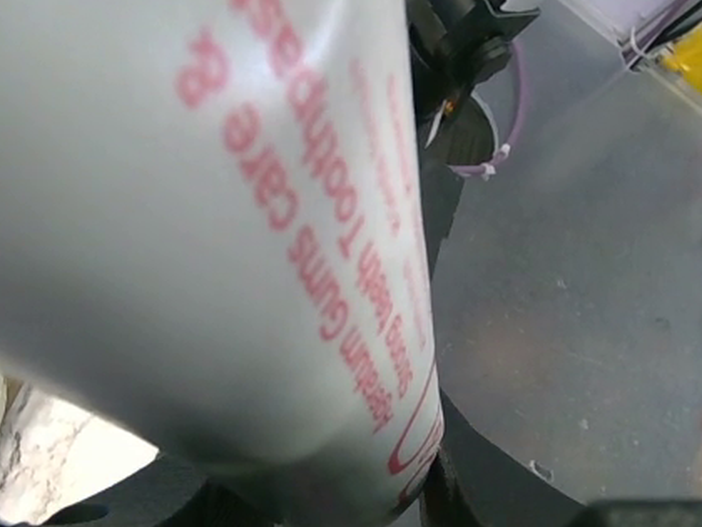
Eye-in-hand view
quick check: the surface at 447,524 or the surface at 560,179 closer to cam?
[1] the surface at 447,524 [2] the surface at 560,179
1
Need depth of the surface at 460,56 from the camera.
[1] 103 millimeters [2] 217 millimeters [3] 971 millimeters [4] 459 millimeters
4
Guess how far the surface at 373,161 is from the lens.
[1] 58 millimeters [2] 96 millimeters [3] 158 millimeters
1
